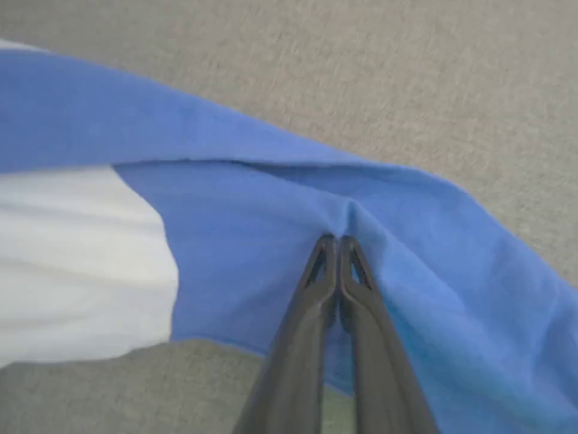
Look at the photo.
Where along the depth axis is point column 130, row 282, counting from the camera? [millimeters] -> From the viewpoint of this photo, point column 130, row 282 is 119 mm away.
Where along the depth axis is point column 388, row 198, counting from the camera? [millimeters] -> From the viewpoint of this photo, point column 388, row 198 is 121 mm away.
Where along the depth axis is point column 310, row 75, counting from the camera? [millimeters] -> From the viewpoint of this photo, point column 310, row 75 is 131 mm away.
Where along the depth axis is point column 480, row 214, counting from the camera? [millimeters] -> From the viewpoint of this photo, point column 480, row 214 is 117 mm away.
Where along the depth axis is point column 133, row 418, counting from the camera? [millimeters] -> From the viewpoint of this photo, point column 133, row 418 is 104 mm away.
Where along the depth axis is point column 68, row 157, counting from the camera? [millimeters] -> From the viewpoint of this photo, point column 68, row 157 is 123 mm away.
